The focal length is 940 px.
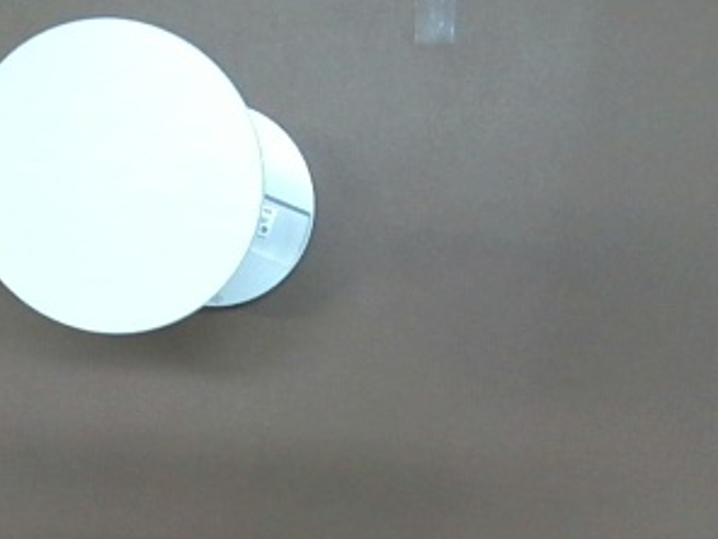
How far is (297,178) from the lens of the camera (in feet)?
1.823

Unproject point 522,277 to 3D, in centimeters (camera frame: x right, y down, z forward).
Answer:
(10.2, 0.7, 60.2)

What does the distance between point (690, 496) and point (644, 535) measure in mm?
39

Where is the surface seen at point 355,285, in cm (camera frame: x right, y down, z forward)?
(-0.3, 1.1, 59.3)

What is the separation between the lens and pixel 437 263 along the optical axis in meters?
0.597

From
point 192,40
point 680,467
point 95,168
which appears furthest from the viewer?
point 680,467

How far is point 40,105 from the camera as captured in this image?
356 mm

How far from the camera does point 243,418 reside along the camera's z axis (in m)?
0.591

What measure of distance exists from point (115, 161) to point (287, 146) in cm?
20.2

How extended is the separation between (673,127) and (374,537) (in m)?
0.317

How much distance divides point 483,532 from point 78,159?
14.90 inches

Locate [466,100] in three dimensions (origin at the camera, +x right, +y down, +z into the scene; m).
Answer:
(0.064, -0.100, 0.593)

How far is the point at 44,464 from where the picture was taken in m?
0.580

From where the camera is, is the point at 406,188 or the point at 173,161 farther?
the point at 406,188

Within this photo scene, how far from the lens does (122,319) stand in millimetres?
364

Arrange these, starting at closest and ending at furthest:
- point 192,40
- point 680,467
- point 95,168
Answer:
point 95,168 → point 192,40 → point 680,467

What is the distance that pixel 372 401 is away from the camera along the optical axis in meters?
0.597

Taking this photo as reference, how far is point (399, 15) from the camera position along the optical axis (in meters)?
0.587

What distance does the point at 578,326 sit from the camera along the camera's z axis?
0.606 meters

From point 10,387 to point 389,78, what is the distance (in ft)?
0.989

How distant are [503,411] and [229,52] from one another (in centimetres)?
27.9

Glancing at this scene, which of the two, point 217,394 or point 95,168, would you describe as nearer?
point 95,168

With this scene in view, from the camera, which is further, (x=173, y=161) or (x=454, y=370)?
(x=454, y=370)
